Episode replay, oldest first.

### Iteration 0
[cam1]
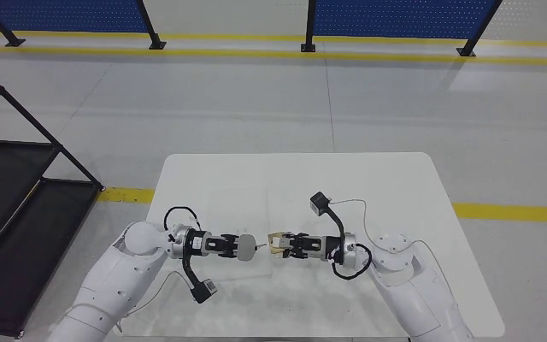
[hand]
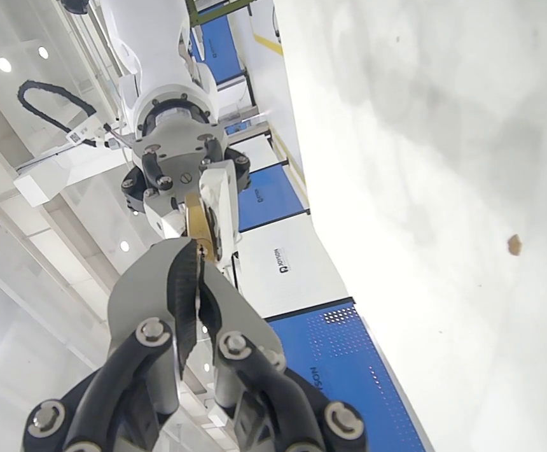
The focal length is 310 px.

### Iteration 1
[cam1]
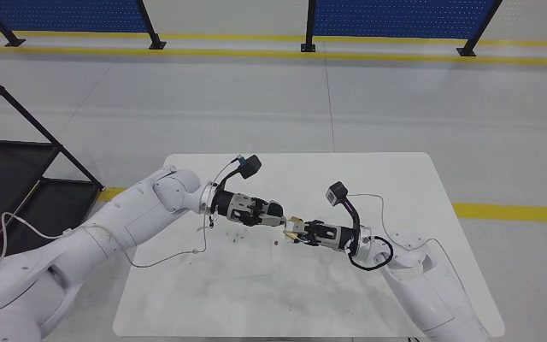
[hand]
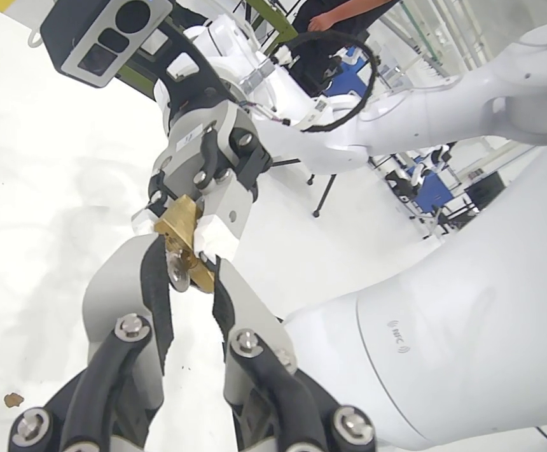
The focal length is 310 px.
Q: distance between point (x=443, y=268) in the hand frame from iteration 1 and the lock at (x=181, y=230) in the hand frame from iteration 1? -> 0.348 meters
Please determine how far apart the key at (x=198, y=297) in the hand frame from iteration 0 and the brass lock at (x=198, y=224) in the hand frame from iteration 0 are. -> 0.048 meters
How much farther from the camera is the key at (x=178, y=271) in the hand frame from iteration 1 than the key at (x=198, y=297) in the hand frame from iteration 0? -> 0.026 meters
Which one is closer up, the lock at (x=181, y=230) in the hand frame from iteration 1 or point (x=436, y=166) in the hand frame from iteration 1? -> the lock at (x=181, y=230) in the hand frame from iteration 1
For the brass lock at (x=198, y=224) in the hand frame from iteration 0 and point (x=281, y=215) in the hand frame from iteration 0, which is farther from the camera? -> point (x=281, y=215) in the hand frame from iteration 0
